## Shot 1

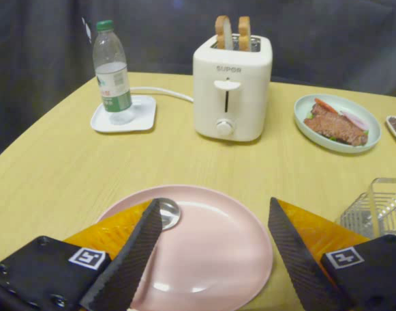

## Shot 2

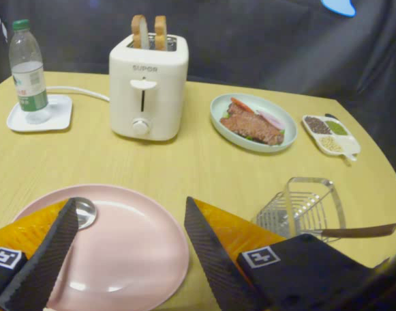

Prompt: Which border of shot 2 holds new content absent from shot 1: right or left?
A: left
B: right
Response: B: right

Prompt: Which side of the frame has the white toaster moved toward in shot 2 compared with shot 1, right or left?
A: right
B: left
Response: B: left

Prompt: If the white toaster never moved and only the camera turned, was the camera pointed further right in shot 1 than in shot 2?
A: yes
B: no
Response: B: no

